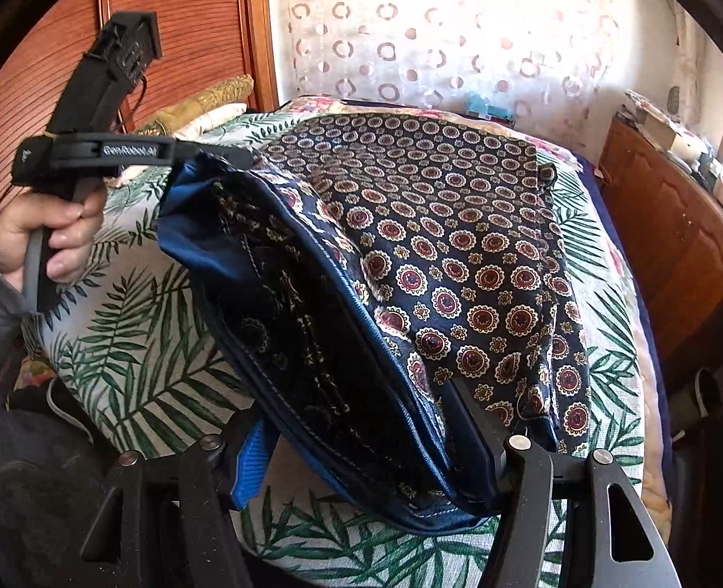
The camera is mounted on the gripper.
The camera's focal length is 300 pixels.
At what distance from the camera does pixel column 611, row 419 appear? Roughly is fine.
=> about 11cm
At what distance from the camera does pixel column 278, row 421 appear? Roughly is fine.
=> about 9cm
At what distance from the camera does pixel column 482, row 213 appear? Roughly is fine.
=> about 18cm
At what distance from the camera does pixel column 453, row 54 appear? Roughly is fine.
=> about 142cm
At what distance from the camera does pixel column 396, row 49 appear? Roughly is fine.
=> about 151cm
